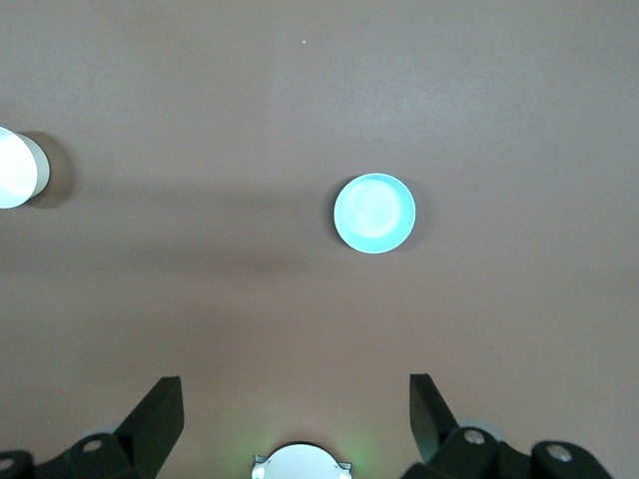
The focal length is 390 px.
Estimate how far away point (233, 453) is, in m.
0.730
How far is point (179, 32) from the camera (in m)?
0.551
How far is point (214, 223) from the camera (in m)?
0.620
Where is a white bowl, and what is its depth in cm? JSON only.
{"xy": [23, 159], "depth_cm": 55.1}
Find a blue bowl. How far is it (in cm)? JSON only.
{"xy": [373, 214], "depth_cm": 60.3}
